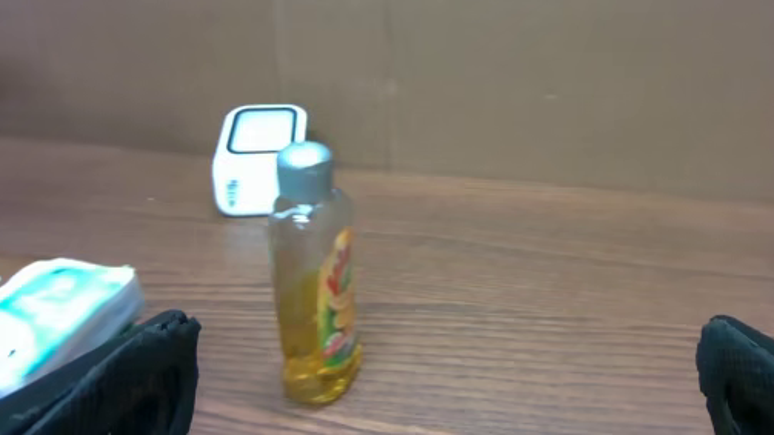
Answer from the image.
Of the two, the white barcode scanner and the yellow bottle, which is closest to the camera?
the yellow bottle
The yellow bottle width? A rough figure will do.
approx. 5 centimetres
